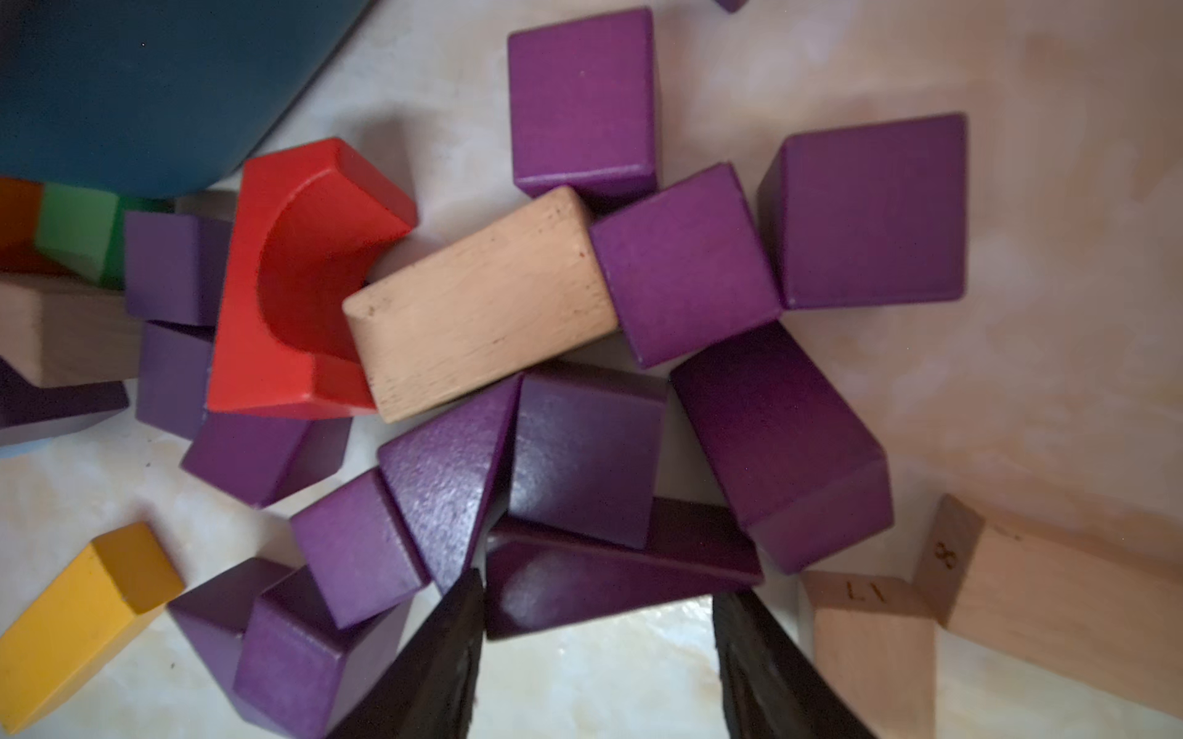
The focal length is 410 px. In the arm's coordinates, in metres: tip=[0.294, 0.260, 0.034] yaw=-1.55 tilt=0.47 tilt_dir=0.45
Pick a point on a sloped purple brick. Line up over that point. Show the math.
Sloped purple brick: pixel (614, 574)
Spot straight below the gripper: (596, 593)
Offset right in the image: about 0.006 m
Offset up in the image: about 0.009 m
Image right, in the arm's axes = (cos(yaw), sin(yaw)) = (cos(-1.55), sin(-1.55)) = (0.021, -1.000)
Image up, in the arm's axes = (-sin(yaw), cos(yaw)) = (1.000, 0.021)
Move = offset right * image right + offset up * image up = 0.006 * (0.021, -1.000) + 0.009 * (1.000, 0.021) = (0.009, -0.006) m
New position = tip + move = (0.294, 0.260) + (0.009, -0.006) = (0.303, 0.254) m
Distance to move = sqrt(0.009^2 + (-0.006)^2) = 0.011 m
Lined up before moving (within 0.02 m)? 0.011 < 0.02, so yes
